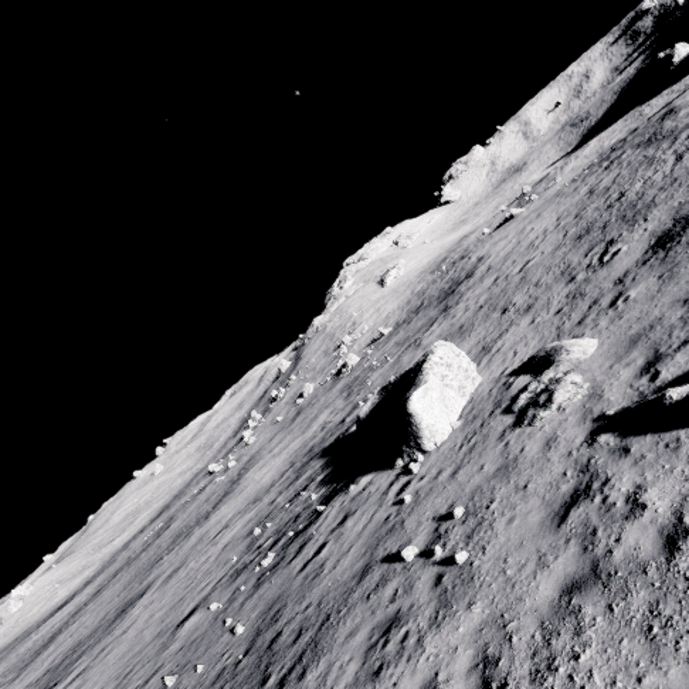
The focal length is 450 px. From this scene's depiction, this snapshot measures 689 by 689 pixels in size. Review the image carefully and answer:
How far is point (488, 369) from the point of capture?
720 inches

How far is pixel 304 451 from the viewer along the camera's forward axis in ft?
105

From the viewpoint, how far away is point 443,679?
256 inches

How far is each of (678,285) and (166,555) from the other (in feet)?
116

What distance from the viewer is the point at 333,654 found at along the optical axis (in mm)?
8779

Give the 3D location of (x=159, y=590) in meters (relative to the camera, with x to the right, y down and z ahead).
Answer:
(-10.71, 14.25, 24.81)

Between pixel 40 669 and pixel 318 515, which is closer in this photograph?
pixel 318 515

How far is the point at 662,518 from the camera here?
649 cm

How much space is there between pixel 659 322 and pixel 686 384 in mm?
3995

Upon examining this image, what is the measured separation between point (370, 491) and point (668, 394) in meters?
9.56

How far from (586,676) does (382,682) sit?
3.45 metres

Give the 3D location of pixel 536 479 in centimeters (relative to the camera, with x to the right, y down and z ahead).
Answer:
(389, 279, 929)

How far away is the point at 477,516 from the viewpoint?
377 inches

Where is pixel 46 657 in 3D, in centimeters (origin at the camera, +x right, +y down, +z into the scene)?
(-2224, 2332, 3125)

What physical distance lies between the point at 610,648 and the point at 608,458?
12.3ft

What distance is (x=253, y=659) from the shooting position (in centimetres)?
1079

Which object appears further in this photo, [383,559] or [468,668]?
[383,559]

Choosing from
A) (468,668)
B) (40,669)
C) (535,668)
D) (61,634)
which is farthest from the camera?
(61,634)

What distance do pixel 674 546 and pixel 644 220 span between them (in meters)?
18.9

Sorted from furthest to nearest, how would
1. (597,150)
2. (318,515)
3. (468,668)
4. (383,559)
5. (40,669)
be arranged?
1. (597,150)
2. (40,669)
3. (318,515)
4. (383,559)
5. (468,668)

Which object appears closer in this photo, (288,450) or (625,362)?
(625,362)

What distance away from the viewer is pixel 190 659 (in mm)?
13393

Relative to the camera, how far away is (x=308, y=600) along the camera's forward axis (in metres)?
11.5
